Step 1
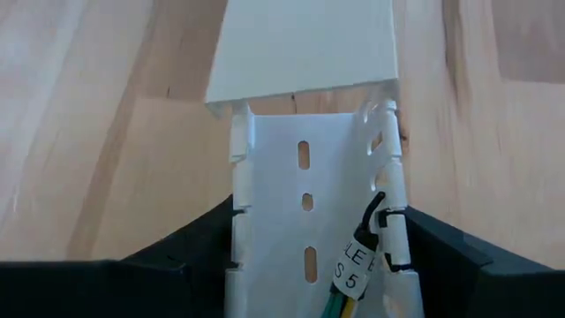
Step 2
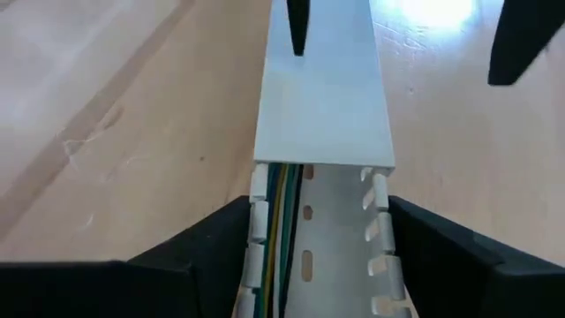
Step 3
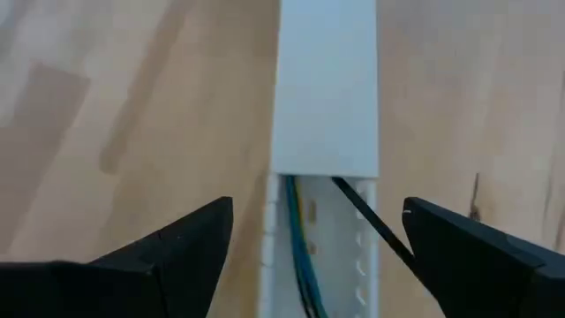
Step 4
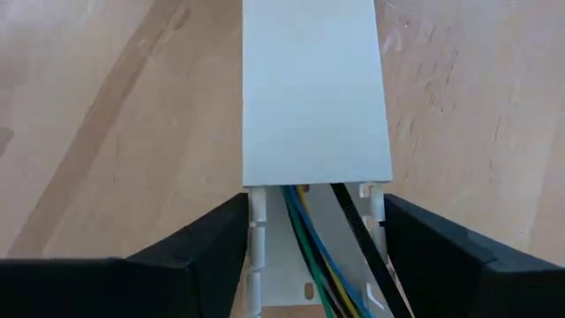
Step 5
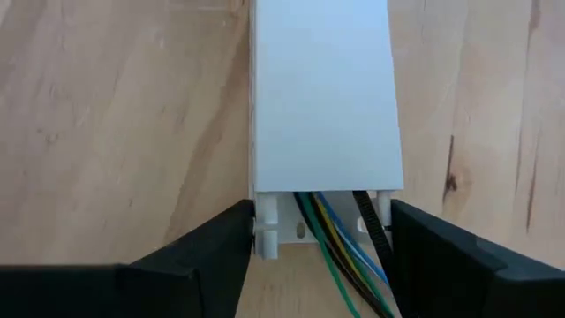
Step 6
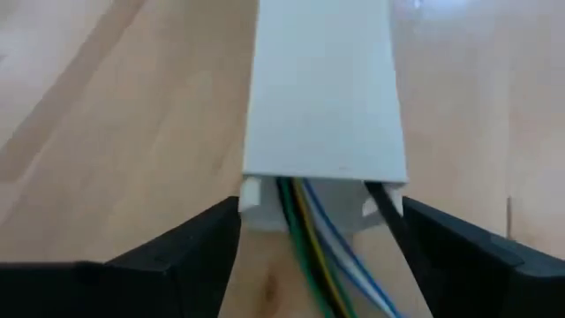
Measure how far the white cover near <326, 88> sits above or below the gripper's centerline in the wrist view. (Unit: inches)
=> On the wrist cam picture, the white cover near <326, 88> is away from where the fingers aim, vertically, by 1.8 inches up.
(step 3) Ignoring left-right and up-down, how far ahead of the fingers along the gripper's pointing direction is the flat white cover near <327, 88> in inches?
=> The fingertips would draw even with the flat white cover near <327, 88> after a forward move of 1.9 inches.
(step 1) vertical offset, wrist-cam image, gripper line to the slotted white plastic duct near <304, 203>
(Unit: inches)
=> The up/down move of the end effector in its own frame that lines it up with the slotted white plastic duct near <304, 203> is 0.2 inches up.
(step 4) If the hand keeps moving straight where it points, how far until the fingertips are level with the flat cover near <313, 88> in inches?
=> Ignoring sideways offset, the flat cover near <313, 88> is ahead of the fingertips along the approach axis by 0.2 inches.
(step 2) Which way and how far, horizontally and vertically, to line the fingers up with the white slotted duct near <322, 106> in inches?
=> Centering the claw on the white slotted duct near <322, 106> means moving it 0.2 inches right and 1.5 inches up.
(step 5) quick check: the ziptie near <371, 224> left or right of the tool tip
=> To grasp the ziptie near <371, 224>, the jaws have to slide right.
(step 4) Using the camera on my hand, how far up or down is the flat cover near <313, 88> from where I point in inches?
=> In the end effector's frame, the flat cover near <313, 88>'s up/down displacement from the approach line is 1.8 inches up.
